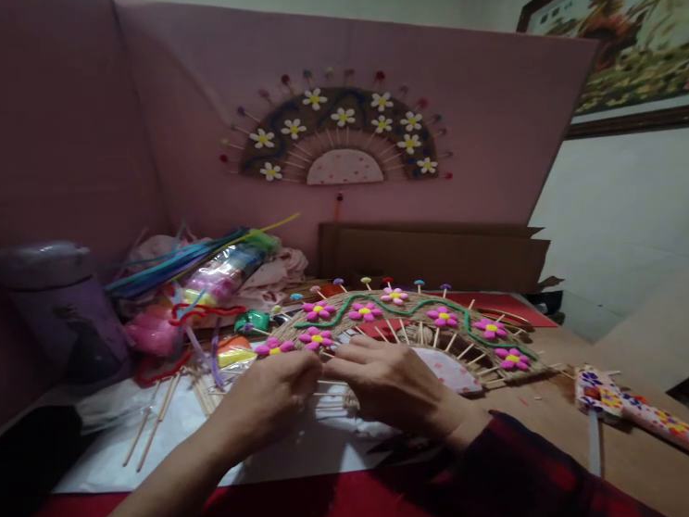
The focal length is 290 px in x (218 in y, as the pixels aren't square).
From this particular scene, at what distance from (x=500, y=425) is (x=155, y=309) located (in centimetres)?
41.8

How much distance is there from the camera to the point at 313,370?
268 mm

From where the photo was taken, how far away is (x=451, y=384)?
13.18 inches

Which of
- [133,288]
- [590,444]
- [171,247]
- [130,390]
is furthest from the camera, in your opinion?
[171,247]

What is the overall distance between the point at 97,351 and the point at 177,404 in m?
0.119

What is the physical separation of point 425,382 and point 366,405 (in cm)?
5.6

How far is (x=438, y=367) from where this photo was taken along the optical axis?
0.349 m

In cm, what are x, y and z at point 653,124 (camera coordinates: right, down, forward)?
(118.8, -68.2, 116.2)

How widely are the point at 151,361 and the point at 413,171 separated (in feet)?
1.966

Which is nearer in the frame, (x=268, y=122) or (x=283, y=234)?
(x=268, y=122)

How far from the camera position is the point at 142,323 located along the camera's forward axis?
0.368 m

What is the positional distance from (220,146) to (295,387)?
523 mm

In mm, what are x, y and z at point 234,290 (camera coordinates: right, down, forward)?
(-183, 70, 477)

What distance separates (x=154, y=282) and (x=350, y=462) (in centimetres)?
36.0

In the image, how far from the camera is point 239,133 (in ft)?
1.682

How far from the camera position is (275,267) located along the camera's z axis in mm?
538

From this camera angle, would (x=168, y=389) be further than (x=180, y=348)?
No

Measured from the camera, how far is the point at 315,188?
57.7cm

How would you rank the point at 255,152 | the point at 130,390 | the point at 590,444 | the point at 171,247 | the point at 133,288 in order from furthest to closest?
1. the point at 255,152
2. the point at 171,247
3. the point at 133,288
4. the point at 130,390
5. the point at 590,444

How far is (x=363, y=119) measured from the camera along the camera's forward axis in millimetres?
519

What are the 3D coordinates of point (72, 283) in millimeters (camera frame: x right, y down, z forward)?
(-262, 32, 274)

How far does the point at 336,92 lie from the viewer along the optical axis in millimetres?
496

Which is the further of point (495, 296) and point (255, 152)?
point (495, 296)
